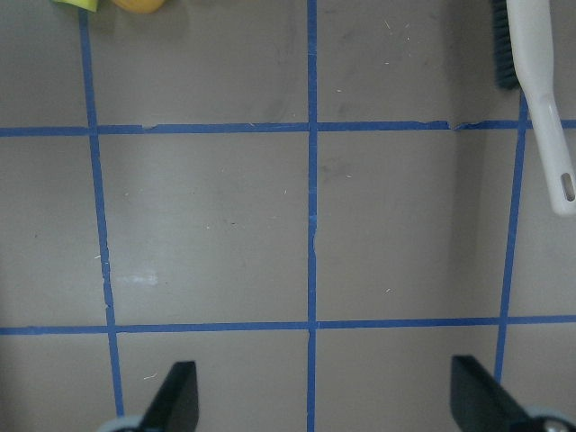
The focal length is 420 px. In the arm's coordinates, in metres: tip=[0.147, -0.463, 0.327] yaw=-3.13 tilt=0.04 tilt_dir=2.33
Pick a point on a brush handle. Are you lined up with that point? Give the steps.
Brush handle: at (544, 107)
Spot straight below the gripper: (295, 229)
Error right in the picture ≈ 0.241 m
Error up in the picture ≈ 0.125 m
Picture right, in the arm's axes = (cos(yaw), sin(yaw)) = (cos(-3.13), sin(-3.13)) = (-1.000, -0.012)
Picture up, in the arm's axes = (-sin(yaw), cos(yaw)) = (0.012, -1.000)
Move = error right · picture right + error up · picture up = 0.241 · (-1.000, -0.012) + 0.125 · (0.012, -1.000) = (-0.239, -0.128) m
New position = tip + move = (0.147, -0.463) + (-0.239, -0.128) = (-0.092, -0.591) m
Distance to move = √((-0.239)² + (-0.128)²) = 0.271 m
Lined up (within 0.02 m)? 0.271 ≥ 0.02, so no
